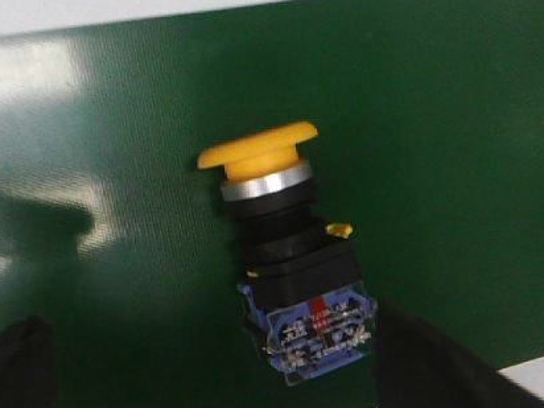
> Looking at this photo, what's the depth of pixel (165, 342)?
Pixel (165, 342) sits about 202 millimetres away.
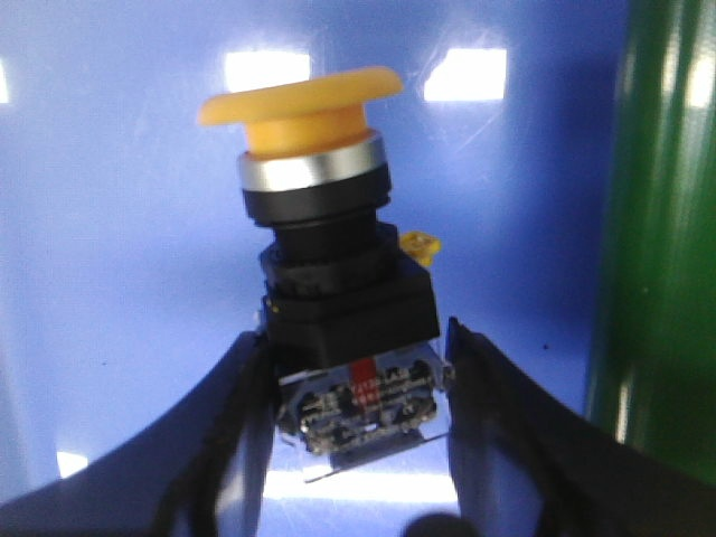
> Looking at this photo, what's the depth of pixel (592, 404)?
Pixel (592, 404) sits about 126 millimetres away.
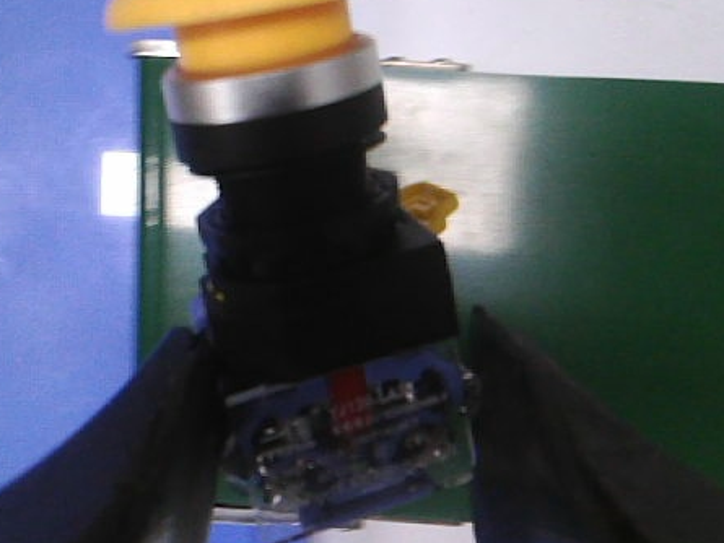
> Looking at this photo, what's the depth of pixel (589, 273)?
Pixel (589, 273) sits about 259 millimetres away.
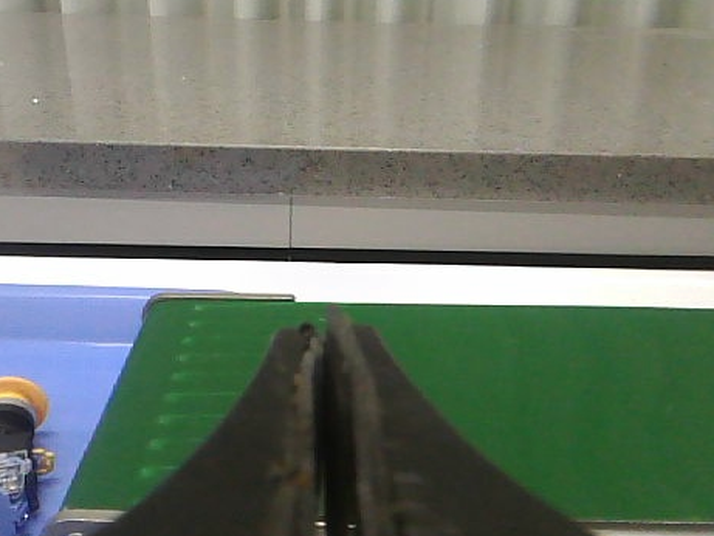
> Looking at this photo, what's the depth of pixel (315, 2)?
Pixel (315, 2) sits about 1020 millimetres away.
